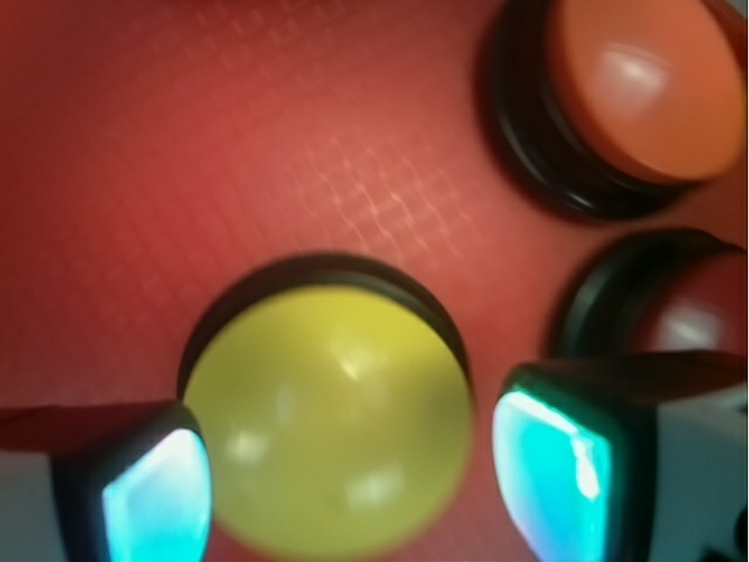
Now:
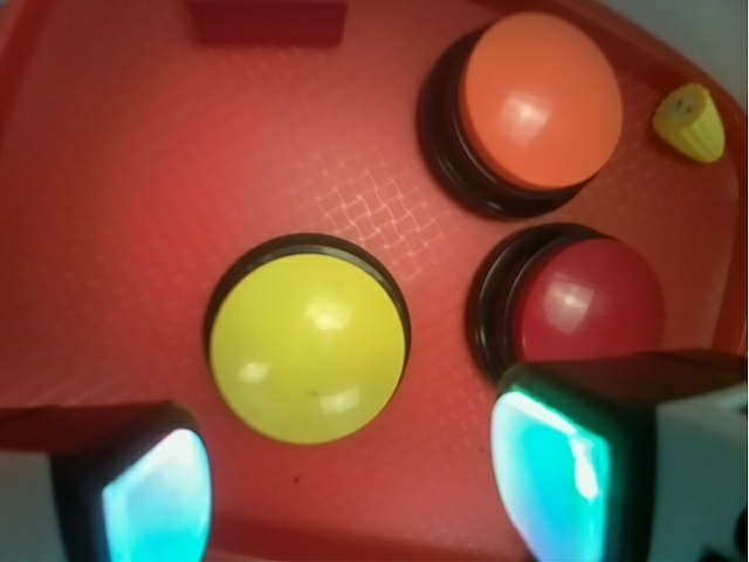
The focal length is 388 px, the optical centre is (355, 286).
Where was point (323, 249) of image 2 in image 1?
[345, 276]
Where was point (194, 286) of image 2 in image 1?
[168, 328]
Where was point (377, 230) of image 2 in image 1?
[421, 242]
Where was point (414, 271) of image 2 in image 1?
[474, 298]
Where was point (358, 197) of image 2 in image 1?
[394, 197]
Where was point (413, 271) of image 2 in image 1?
[473, 298]
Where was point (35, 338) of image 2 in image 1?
out of view
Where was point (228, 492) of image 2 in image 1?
out of view
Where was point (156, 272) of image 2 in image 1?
[115, 309]
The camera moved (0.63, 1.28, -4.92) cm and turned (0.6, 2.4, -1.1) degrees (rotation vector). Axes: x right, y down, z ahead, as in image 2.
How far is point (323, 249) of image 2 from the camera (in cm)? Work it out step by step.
In image 1: (345, 276)
Lens distortion: small
Without the rotation = (345, 276) rotated by (-0.6, -2.4, 1.1) degrees = (329, 280)
Shift in y = 280 − 249 = 31 px
Pixels from centre = 280 − 286 = -6 px
Depth = (focal length × move down − pixels from centre × move ahead) ÷ shift = (388 × 1.28 − (-6) × (-4.92)) ÷ 31 = (496.64 − 29.52) ÷ 31 = 467.12 ÷ 31 = 15.1 cm
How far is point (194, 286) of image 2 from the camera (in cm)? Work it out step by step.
In image 1: (168, 328)
Lens distortion: small
Without the rotation = (168, 328) rotated by (-0.6, -2.4, 1.1) degrees = (146, 329)
Shift in x = 146 − 194 = -48 px
Pixels from centre = 146 − 355 = -209 px
Depth = (focal length × move right − pixels from centre × move ahead) ÷ shift = (388 × 0.63 − (-209) × (-4.92)) ÷ (-48) = (244.44 − 1028.28) ÷ (-48) = -783.84 ÷ (-48) = 16.3 cm
